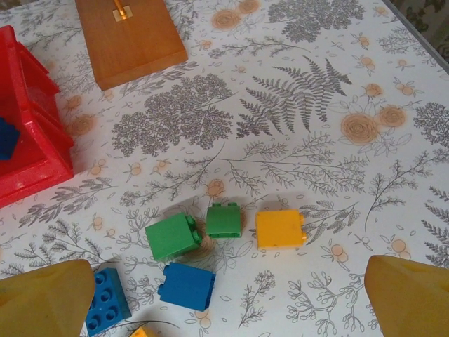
Q: If a cover slid in from the right edge of the image, would the green brick at (172, 236) be hidden before or after the orange cube at (278, 227)? Format: JSON
A: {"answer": "after"}
Q: Using the usual image convention with the origin at the top-left corner, which has a smaller row index: the green brick at (172, 236) or the blue lego at (187, 287)? Format: JSON
A: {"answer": "the green brick"}
Q: If you edit the photo so the orange cube at (278, 227) and the green brick at (172, 236) trade places, would the green brick at (172, 236) then be on the right or left of the orange cube at (278, 227)? Format: JSON
A: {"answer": "right"}
